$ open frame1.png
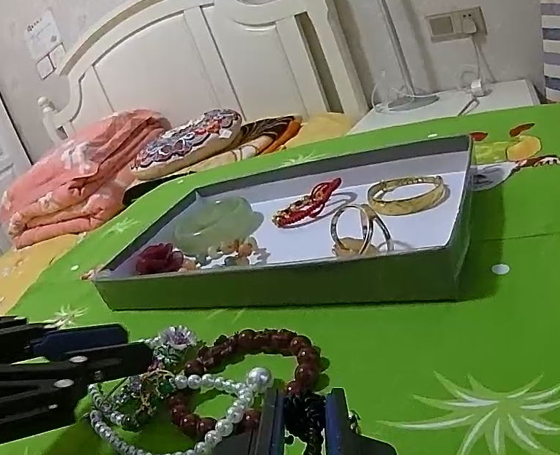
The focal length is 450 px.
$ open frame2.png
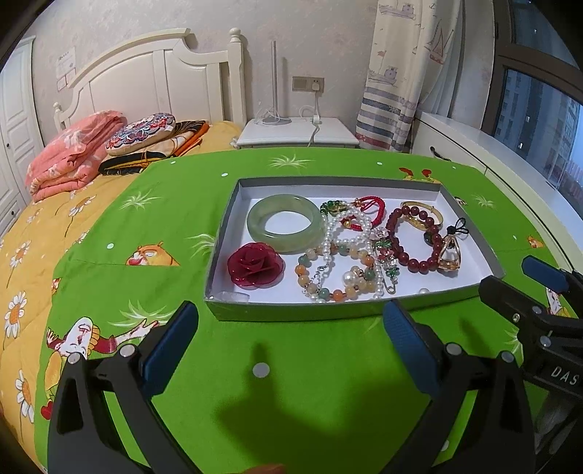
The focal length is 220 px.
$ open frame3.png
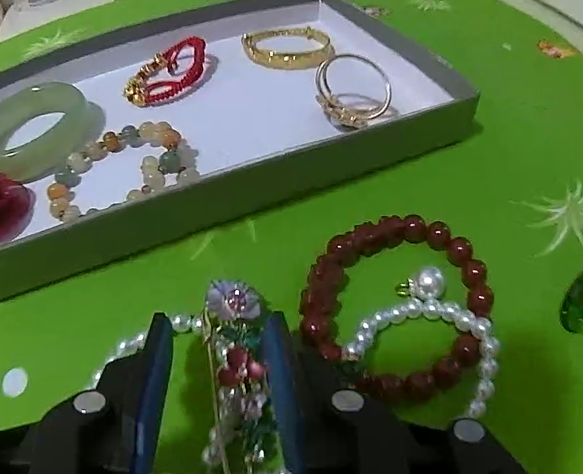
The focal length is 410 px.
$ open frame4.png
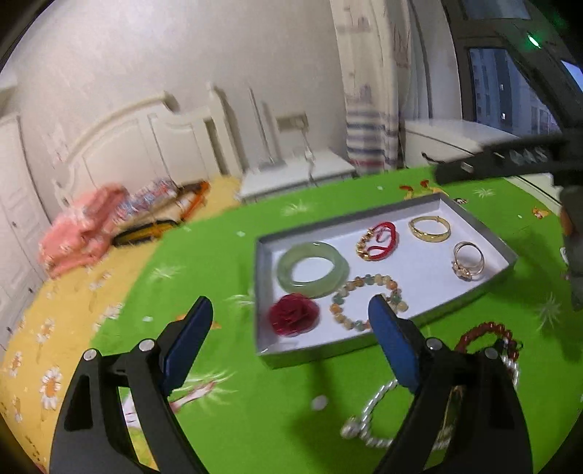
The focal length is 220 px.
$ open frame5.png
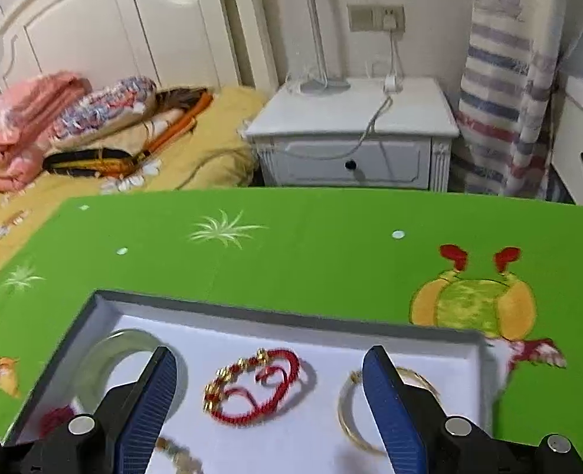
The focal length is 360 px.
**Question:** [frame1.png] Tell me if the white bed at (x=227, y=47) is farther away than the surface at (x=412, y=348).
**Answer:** Yep

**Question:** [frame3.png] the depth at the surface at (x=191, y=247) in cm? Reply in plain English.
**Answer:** I'd say 16.4 centimetres.

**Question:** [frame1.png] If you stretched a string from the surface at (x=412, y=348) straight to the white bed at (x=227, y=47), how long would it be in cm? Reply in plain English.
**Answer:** The distance is about 150.1 centimetres.

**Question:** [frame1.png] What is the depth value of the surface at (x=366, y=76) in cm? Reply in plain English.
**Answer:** Its depth is about 139.4 centimetres.

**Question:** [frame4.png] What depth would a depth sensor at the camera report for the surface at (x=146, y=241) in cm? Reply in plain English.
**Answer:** The surface at (x=146, y=241) sits about 84.3 centimetres away.

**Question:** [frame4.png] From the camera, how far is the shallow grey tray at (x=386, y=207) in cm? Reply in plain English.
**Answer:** The shallow grey tray at (x=386, y=207) sits about 29.3 centimetres away.

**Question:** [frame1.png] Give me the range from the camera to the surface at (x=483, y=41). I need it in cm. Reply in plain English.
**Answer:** About 117.3 centimetres from the camera.

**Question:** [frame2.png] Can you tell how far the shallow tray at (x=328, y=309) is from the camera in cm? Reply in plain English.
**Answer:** It's about 15.5 centimetres away.

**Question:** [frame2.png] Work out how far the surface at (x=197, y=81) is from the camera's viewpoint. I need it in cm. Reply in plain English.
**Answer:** 92.2 centimetres from the camera.

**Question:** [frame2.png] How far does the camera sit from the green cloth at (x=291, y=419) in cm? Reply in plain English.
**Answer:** Estimated at 11.6 centimetres.

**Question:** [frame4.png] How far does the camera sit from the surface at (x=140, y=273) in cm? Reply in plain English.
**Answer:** It's about 33.9 centimetres away.

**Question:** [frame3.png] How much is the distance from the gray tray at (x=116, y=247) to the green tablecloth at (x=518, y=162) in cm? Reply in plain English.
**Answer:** Just about 21.5 centimetres.

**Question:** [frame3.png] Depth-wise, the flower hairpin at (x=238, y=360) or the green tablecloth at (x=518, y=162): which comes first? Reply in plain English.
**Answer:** Should be the flower hairpin.

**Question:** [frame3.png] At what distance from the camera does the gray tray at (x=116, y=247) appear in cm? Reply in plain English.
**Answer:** It's about 15.1 centimetres away.

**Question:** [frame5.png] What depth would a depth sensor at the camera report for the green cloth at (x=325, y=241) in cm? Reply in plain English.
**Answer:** Roughly 31.5 centimetres.

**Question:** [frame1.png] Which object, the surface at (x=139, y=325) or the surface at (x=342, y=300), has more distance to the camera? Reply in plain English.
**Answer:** I'd go with the surface at (x=139, y=325).

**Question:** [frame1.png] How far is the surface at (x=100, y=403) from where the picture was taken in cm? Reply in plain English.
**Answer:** Approximately 24.0 centimetres.

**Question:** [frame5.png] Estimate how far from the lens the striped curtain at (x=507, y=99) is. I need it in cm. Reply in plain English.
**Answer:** I'd say 70.1 centimetres.

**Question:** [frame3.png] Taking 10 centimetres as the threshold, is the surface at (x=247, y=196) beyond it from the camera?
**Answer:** Yep

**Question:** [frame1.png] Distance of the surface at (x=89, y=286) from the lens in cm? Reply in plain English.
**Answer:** 44.5 centimetres.

